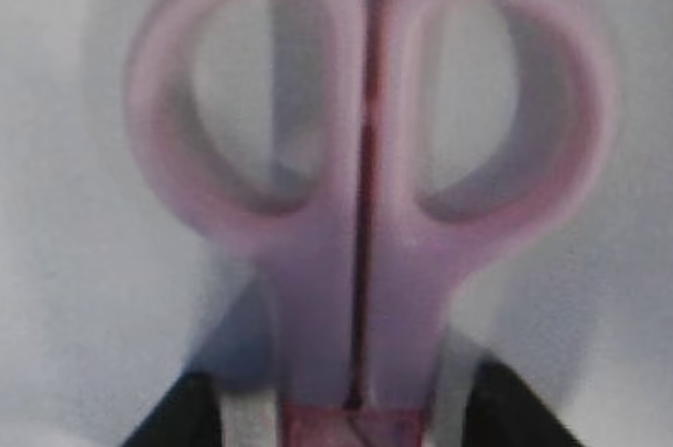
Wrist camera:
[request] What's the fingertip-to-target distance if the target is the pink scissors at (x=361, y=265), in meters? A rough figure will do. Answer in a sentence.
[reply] The separation between the fingertips and the pink scissors at (x=361, y=265) measures 0.02 m.
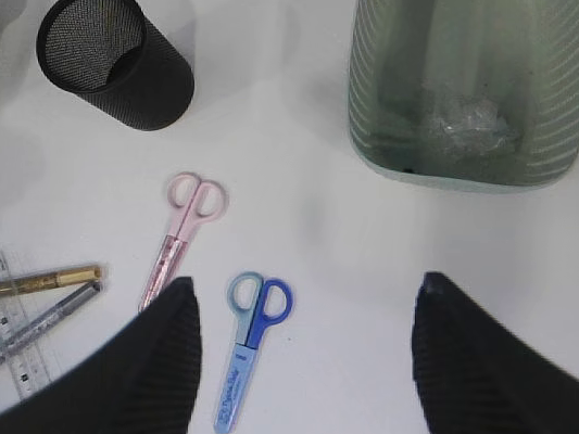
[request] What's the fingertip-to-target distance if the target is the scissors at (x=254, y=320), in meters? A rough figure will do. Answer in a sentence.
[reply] The separation between the fingertips and the scissors at (x=254, y=320) measures 0.32 m.
